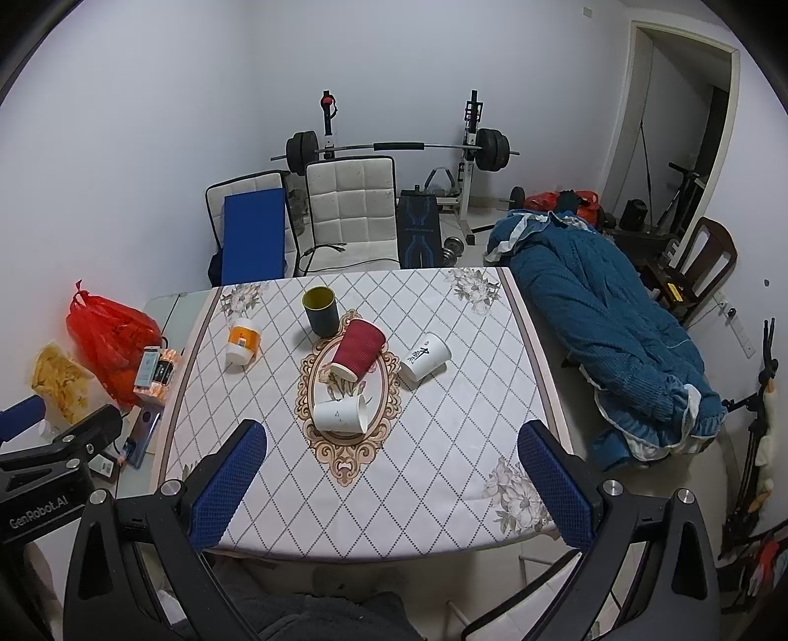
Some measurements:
To grasp the dark cup at (x=318, y=301), what opening width is needed? Answer: approximately 2.6 inches
Please estimate the real-world length of the dark cup at (x=318, y=301), taking its longest visible dimension. Answer: approximately 4.6 inches
Checking: how far is the orange-and-white cup at (x=245, y=335) from the white cup at (x=431, y=352)? Answer: approximately 16.1 inches
I'd like the distance from the camera to the dark cup at (x=318, y=301). Answer: approximately 25.9 inches
what is distance of the white cup at (x=431, y=352) to the camera Answer: approximately 23.5 inches
